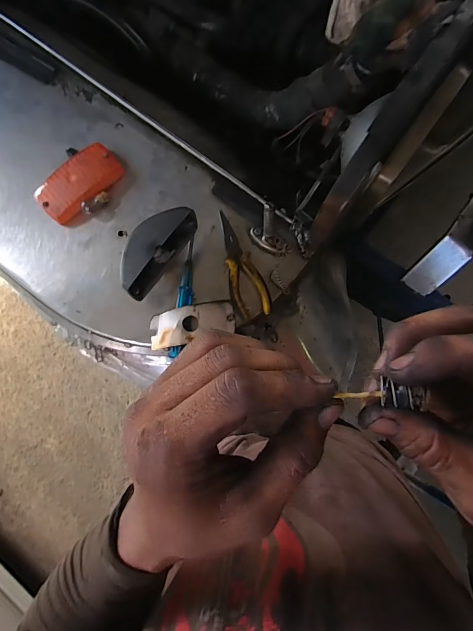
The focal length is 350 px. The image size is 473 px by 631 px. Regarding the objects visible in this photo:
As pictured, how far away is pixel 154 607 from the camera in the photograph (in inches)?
11.30

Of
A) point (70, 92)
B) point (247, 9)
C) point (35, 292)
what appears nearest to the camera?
point (35, 292)

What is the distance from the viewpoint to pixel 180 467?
5.75 inches

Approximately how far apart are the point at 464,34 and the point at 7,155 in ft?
2.136

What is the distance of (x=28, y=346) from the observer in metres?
1.505

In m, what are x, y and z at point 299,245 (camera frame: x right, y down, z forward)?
(0.098, -0.108, 0.549)

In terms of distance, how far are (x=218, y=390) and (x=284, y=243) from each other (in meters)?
0.435

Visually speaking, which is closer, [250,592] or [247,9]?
[250,592]

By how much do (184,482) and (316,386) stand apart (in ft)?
0.227

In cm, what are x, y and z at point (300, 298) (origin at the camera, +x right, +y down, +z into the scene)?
(11.1, -3.0, 62.1)

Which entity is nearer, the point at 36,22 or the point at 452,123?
the point at 452,123

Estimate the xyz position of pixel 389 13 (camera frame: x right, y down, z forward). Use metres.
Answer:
(0.162, -0.319, 0.375)

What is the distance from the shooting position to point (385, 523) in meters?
0.323

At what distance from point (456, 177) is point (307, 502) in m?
1.250

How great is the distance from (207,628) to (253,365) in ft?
0.615

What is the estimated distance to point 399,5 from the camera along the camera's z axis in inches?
14.68

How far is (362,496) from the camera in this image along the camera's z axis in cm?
36.4

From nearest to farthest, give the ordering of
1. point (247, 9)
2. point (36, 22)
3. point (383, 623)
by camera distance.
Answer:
point (383, 623) < point (36, 22) < point (247, 9)

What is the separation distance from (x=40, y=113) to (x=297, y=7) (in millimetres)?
638

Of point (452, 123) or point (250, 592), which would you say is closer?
point (250, 592)

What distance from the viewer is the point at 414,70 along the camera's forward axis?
0.370 metres

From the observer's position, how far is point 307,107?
22.39 inches

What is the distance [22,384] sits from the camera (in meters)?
1.478
